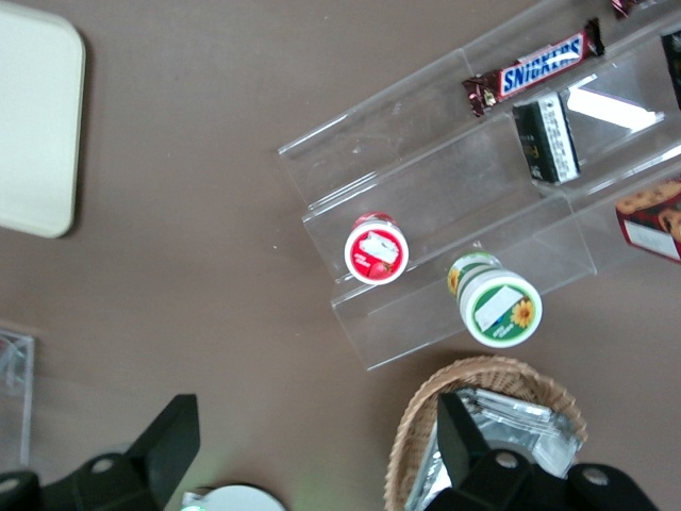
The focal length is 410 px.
<question>Which one is farther, camera-wise: the point at [533, 344] or the point at pixel [499, 307]?</question>
<answer>the point at [533, 344]</answer>
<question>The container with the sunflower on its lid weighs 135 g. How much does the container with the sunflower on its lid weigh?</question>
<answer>135 g</answer>
<question>Determine the additional camera distance of the cream tray at pixel [32, 118] over the point at pixel [375, 250]. A rough figure will do.</question>
<answer>0.16 m</answer>
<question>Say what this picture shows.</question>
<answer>It shows a view past black gripper fingers of snacks and small containers on a clear tiered stand, with a wicker basket of silver packets nearby.</answer>
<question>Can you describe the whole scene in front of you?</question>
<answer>A clear, stepped plastic stand sits on a brownish-grey surface, holding a Snickers bar, small dark boxes and two round containers with white-rimmed lids. Below it is a wicker basket with shiny silver packets, and a pale tray is partly visible at the upper left. Your black gripper fingers reach in from the bottom edge.</answer>
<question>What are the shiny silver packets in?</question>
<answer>The silver packets are in the wicker basket.</answer>
